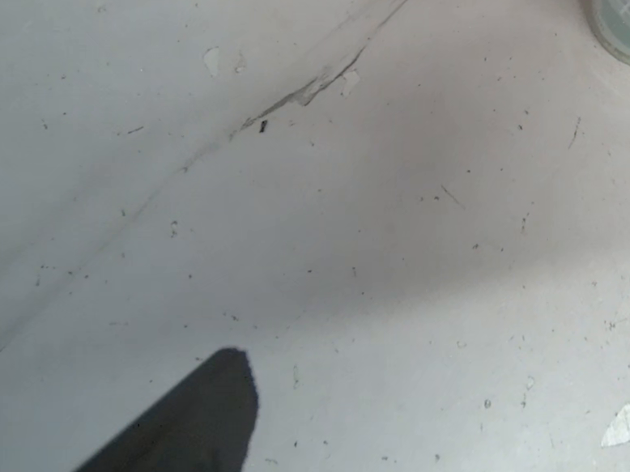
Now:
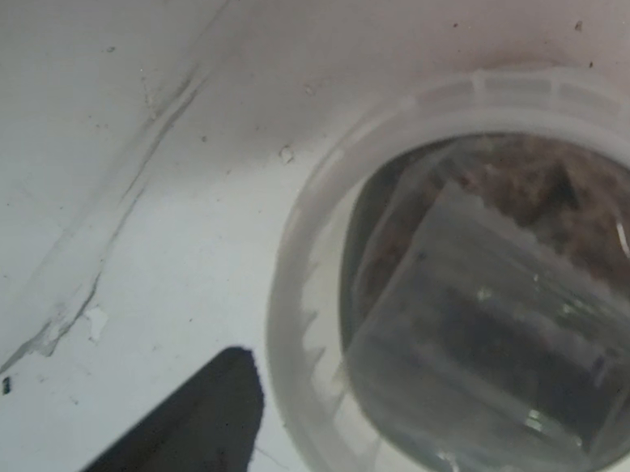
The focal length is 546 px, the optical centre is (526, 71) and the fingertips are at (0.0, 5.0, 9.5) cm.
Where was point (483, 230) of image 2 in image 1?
out of view
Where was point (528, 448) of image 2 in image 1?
out of view
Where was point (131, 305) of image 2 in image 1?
[379, 71]
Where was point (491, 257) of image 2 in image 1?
out of view
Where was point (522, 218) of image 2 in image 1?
out of view
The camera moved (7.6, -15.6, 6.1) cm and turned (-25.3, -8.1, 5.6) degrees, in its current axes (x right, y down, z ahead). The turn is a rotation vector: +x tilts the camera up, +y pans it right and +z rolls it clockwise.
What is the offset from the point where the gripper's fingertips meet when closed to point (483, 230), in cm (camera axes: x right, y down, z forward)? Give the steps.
Same point in image 1: out of view, so can't triangulate
Depth ≈ 7.7 cm
Right of the camera = (x − centre x) × depth ÷ focal length = (483 − 526) × 7.7 ÷ 546 = -0.6 cm
Down from the camera = (y − centre y) × depth ÷ focal length = (230 − 71) × 7.7 ÷ 546 = 2.2 cm
Offset = (right, down, depth) − fingertips = (-0.6, 2.2, 7.7) − (0.0, 5.0, 9.5) = (-0.6, -2.8, -1.8) cm
Between the fingers? no
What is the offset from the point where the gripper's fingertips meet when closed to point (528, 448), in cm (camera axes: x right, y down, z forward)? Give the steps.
Same point in image 1: out of view, so can't triangulate
Depth ≈ 8.3 cm
Right of the camera ≈ 0.0 cm
Down from the camera ≈ 5.4 cm
Offset = (right, down, depth) − fingertips = (0.0, 5.4, 8.3) − (0.0, 5.0, 9.5) = (0.0, 0.4, -1.2) cm
Between the fingers? yes
